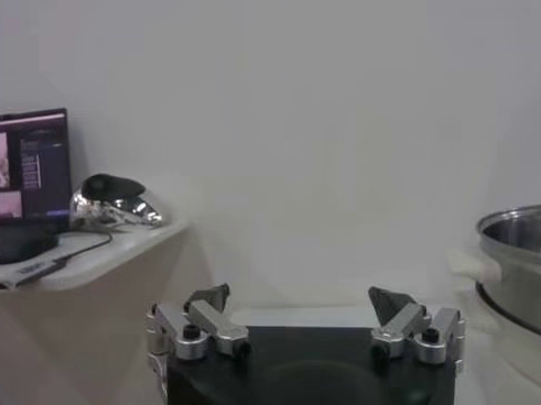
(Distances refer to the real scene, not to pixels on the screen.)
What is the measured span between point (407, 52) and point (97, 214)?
0.67 meters

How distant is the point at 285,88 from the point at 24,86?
1.961ft

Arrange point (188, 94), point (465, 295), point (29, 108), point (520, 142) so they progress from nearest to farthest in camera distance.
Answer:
point (465, 295) < point (520, 142) < point (188, 94) < point (29, 108)

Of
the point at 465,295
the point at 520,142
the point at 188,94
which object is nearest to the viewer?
the point at 465,295

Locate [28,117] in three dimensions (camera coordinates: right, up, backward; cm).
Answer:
(-52.7, 18.6, -80.8)

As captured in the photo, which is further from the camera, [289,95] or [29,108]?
[29,108]

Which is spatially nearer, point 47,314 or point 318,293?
point 318,293

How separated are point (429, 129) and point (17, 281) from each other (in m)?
0.67

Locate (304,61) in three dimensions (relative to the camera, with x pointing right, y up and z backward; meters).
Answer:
(0.067, 0.273, -0.698)

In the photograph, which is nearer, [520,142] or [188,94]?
[520,142]

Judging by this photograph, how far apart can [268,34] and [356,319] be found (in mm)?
575

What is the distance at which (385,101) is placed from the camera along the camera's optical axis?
0.68m

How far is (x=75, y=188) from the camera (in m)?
0.83

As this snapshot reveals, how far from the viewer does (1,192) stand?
829 mm

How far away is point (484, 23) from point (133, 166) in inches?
29.02

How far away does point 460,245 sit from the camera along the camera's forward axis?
2.229 ft

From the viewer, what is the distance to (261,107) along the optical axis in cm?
72.6

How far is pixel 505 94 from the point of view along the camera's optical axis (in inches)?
24.62

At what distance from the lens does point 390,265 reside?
2.341 feet

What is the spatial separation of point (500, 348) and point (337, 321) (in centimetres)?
34.6

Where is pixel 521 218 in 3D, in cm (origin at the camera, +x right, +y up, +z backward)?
(33.1, -2.1, -45.9)

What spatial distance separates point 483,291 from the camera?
1.285 feet

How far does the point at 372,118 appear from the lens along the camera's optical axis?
0.68 m
